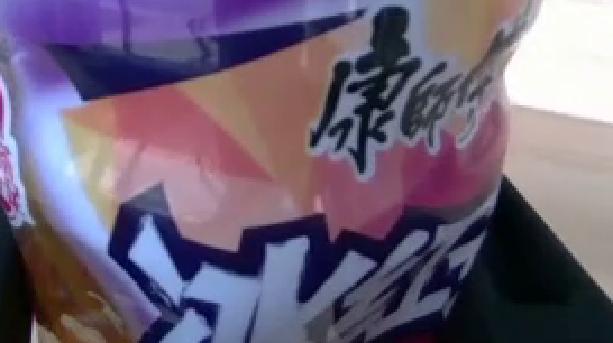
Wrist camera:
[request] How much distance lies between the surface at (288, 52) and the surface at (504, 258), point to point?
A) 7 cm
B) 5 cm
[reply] B
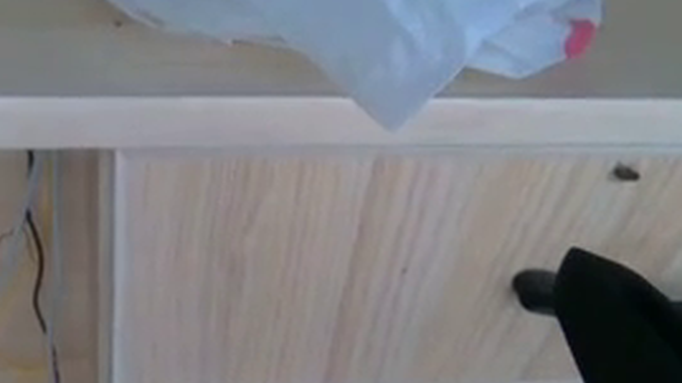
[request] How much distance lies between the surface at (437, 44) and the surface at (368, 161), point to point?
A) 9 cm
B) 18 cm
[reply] A
